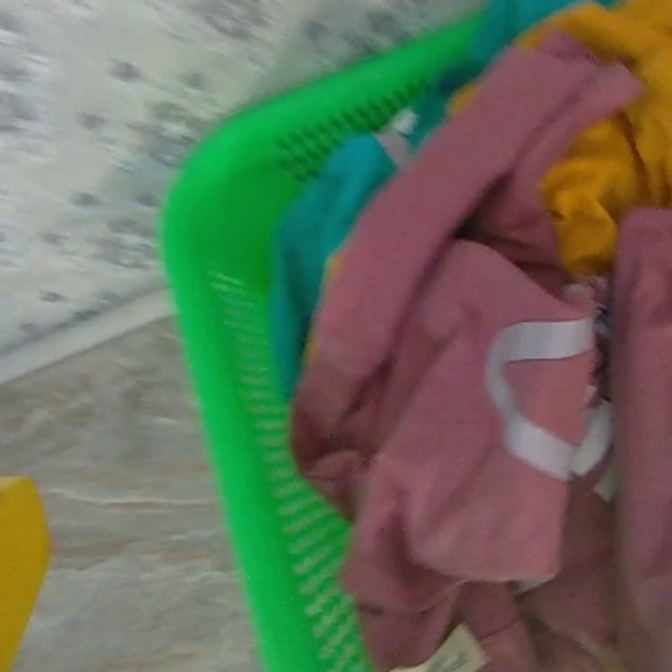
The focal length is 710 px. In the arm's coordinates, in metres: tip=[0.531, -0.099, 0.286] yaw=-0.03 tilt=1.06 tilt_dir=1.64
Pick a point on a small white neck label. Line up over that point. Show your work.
Small white neck label: pixel (459, 645)
Going straight down, the gripper lands at: (500, 650)
Offset right in the image ≈ -0.014 m
Offset up in the image ≈ 0.002 m
Image right, in the arm's axes = (cos(yaw), sin(yaw)) = (cos(-0.03), sin(-0.03)) = (1.000, -0.030)
Image up, in the arm's axes = (-sin(yaw), cos(yaw)) = (0.030, 1.000)
Move = offset right × image right + offset up × image up = -0.014 × (1.000, -0.030) + 0.002 × (0.030, 1.000) = (-0.014, 0.002) m
Goal = tip + move = (0.531, -0.099) + (-0.014, 0.002) = (0.517, -0.097) m
Distance to move = √((-0.014)² + 0.002²) = 0.014 m
Already lined up (within 0.02 m)? 0.014 < 0.02, so yes
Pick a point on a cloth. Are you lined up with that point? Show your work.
Cloth: pixel (447, 399)
Going straight down, the gripper lands at: (500, 650)
Offset right in the image ≈ -0.007 m
Offset up in the image ≈ 0.076 m
Image right, in the arm's axes = (cos(yaw), sin(yaw)) = (cos(-0.03), sin(-0.03)) = (1.000, -0.030)
Image up, in the arm's axes = (-sin(yaw), cos(yaw)) = (0.030, 1.000)
Move = offset right × image right + offset up × image up = -0.007 × (1.000, -0.030) + 0.076 × (0.030, 1.000) = (-0.005, 0.076) m
Goal = tip + move = (0.531, -0.099) + (-0.005, 0.076) = (0.526, -0.023) m
Distance to move = √((-0.005)² + 0.076²) = 0.076 m
Lined up (within 0.02 m)? 0.076 ≥ 0.02, so no
